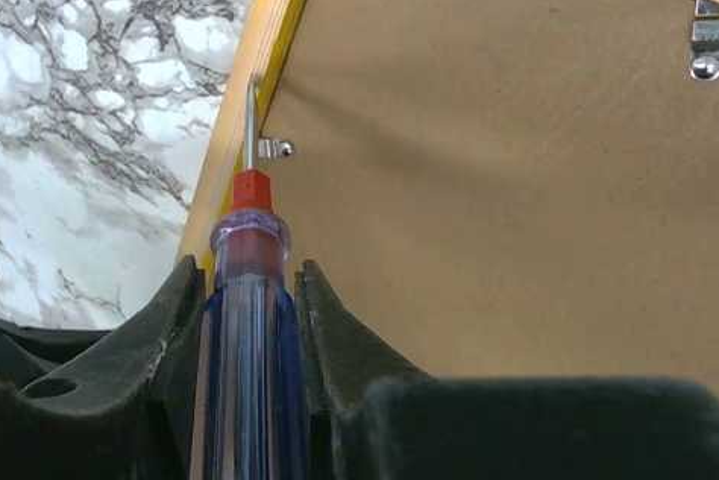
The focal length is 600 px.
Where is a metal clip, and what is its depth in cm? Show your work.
Pixel: (712, 18)
Edge pixels: (704, 81), (715, 2)
Size in pixels = √((715 - 704)² + (81 - 2)²) = 80 px
Physical size ≈ 1.9 cm
Distance from the camera = focal length × physical size / size in pixels = 600 × 1.9 / 80 = 14.2 cm
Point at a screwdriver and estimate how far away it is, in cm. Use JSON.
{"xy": [249, 439], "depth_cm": 9.5}
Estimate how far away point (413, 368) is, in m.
0.080
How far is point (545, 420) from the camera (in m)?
0.032
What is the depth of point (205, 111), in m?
0.264
